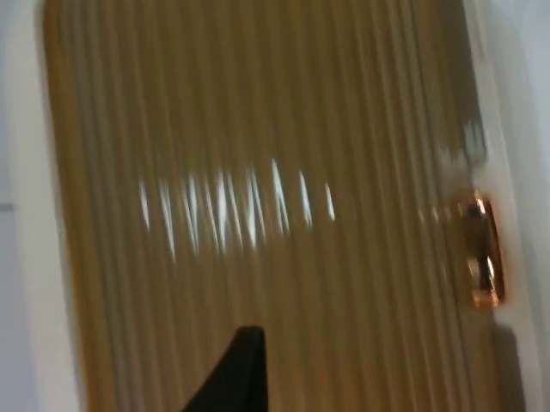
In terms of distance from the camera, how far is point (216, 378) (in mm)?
95

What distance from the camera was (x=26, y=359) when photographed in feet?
1.664

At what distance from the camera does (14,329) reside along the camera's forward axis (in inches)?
19.59

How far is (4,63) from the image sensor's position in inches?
8.77

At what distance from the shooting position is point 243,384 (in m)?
0.091

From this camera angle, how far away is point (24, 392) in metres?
0.508

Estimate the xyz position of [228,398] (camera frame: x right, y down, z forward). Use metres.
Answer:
(-0.008, 0.030, 0.087)

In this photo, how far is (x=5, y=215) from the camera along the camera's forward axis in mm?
485

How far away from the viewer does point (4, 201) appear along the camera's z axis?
483 mm

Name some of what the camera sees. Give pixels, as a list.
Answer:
- handle [480, 251]
- ribbed lid [259, 215]
